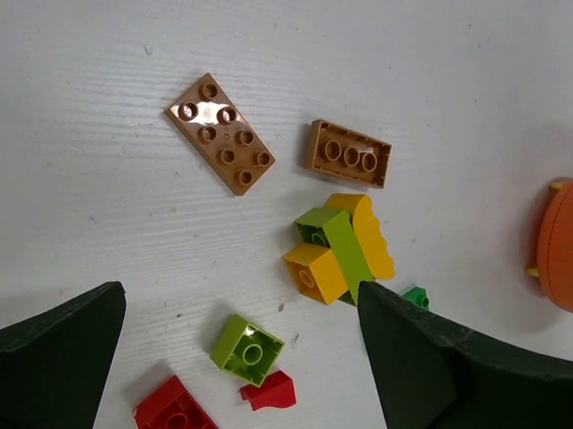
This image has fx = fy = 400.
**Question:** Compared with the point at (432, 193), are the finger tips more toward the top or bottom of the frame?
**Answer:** The finger tips are nearer the bottom of the frame than the point at (432, 193).

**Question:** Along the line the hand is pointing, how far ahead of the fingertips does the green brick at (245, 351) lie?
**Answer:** 0.7 in from the fingertips.

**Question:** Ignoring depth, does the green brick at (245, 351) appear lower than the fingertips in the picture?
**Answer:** Yes.

